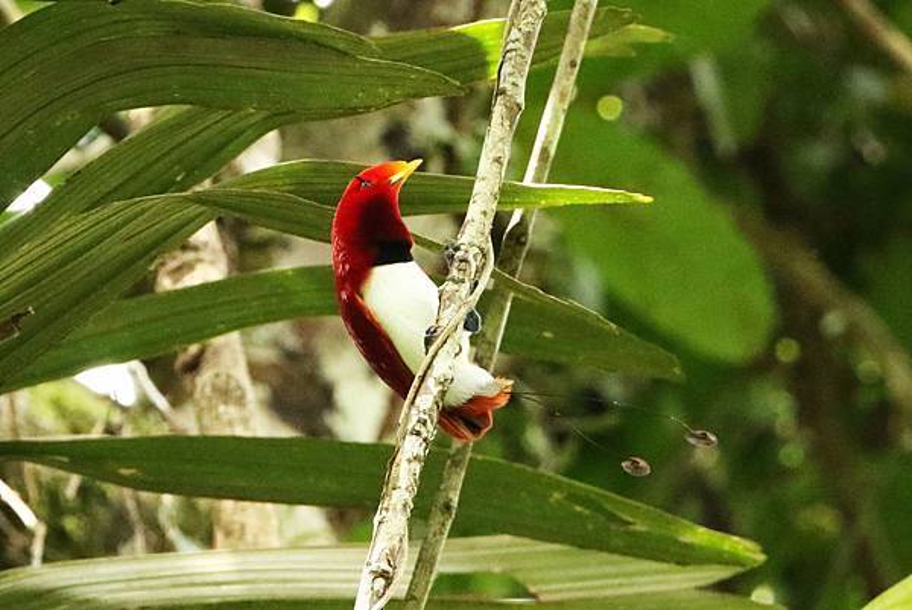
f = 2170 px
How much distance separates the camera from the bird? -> 107.9 cm or so.
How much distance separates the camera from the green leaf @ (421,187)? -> 122.3 cm or so.
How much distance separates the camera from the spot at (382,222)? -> 109.4 cm or so.
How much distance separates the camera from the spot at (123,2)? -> 112.3 cm or so.
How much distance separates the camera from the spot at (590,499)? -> 134.1 cm or so.
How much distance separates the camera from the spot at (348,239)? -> 110.0 cm or so.
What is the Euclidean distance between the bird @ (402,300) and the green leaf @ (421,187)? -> It comes to 15.8 cm.
